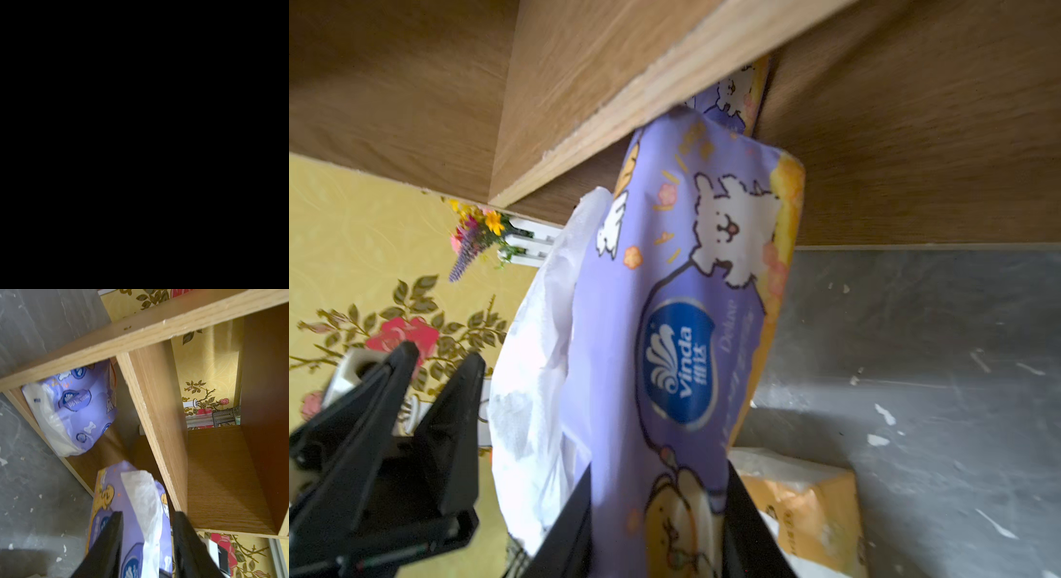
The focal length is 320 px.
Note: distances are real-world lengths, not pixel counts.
- how far the spot at pixel [648, 133] from the spot at pixel [434, 464]
Answer in a sentence.
- From the spot at pixel [648, 133] to the spot at pixel [434, 464] it is 21.1 cm.
- Is the spot at pixel [594, 385] located more distant from the camera compared to the spot at pixel [434, 464]? Reply YES or NO.
- NO
- i need the depth for the spot at pixel [1019, 540]
Answer in a sentence.
- The distance from the camera to the spot at pixel [1019, 540] is 13.9 cm.
- The spot at pixel [327, 367] vs the spot at pixel [648, 133]: is the first one nearer the camera? Reply YES or NO.
- NO
- Which is at a greater distance from the camera, the spot at pixel [634, 195] or the spot at pixel [579, 141]? Answer in a sentence.
- Between the spot at pixel [579, 141] and the spot at pixel [634, 195], the one that lies farther from the camera is the spot at pixel [579, 141].
- Using depth, how far is the spot at pixel [1019, 540] from the spot at pixel [594, 385]? Answer in a sentence.
- In the real scene, the spot at pixel [1019, 540] and the spot at pixel [594, 385] are separated by 18.6 cm, point to point.
- The spot at pixel [327, 367] from the spot at pixel [634, 195], distance? Answer in a sentence.
- In the real scene, the spot at pixel [327, 367] and the spot at pixel [634, 195] are separated by 76.3 cm, point to point.
